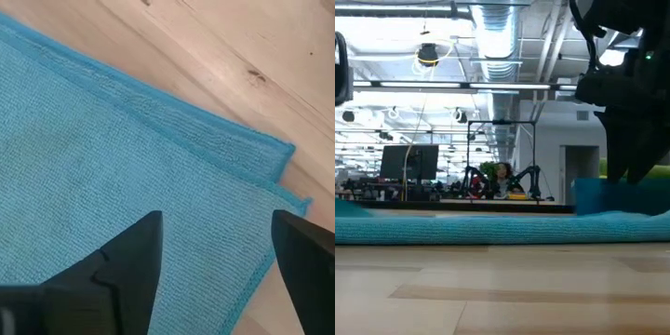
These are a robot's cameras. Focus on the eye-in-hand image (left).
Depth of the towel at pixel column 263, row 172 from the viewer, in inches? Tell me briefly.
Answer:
About 6.4 in.
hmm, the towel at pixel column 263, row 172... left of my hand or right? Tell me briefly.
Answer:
From what I can see, right.
